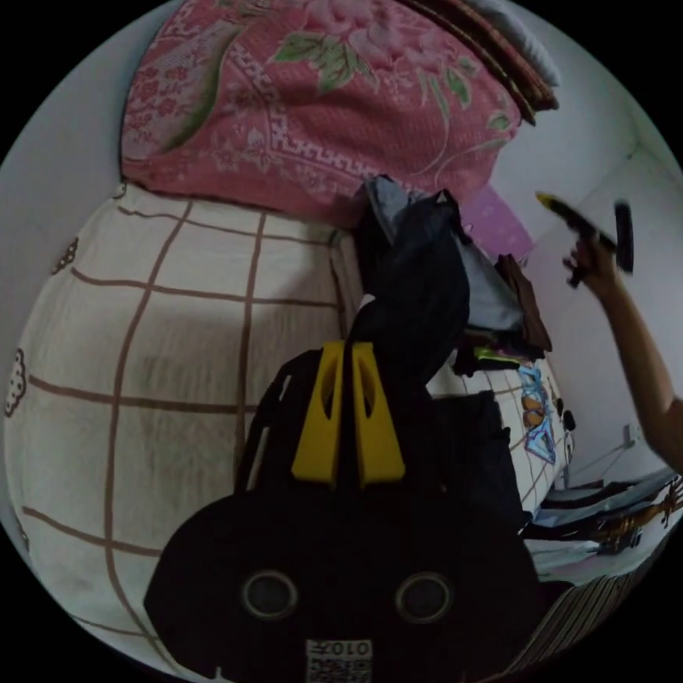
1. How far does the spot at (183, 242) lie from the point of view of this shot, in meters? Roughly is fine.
0.38 m
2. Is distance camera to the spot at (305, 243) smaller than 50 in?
yes
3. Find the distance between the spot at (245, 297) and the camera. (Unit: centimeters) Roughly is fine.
40 cm
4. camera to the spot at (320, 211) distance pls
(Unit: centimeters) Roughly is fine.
49 cm
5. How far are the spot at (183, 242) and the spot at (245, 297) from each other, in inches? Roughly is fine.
8 in
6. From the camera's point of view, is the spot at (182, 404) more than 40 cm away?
no
